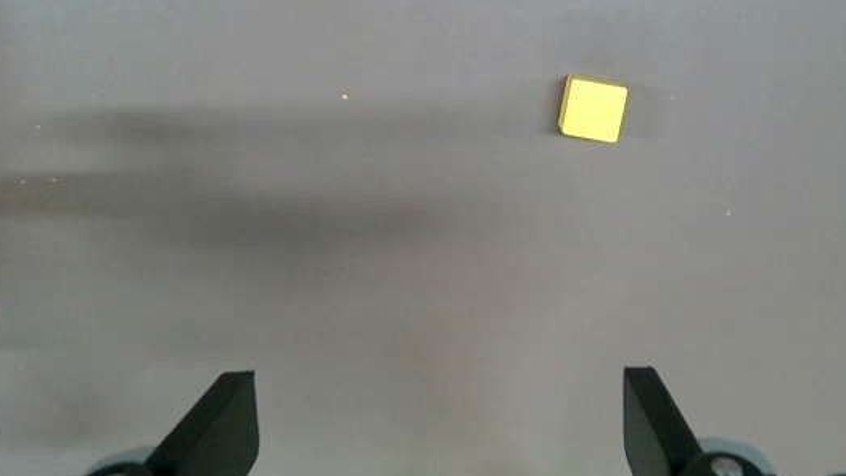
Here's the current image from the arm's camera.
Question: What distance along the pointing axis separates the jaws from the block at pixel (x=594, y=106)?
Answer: The block at pixel (x=594, y=106) is 15.5 inches ahead.

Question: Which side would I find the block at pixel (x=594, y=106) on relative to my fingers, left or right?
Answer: Right!

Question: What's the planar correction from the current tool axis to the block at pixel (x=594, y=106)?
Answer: Move the gripper 4.5 inches right and 2.2 inches up.

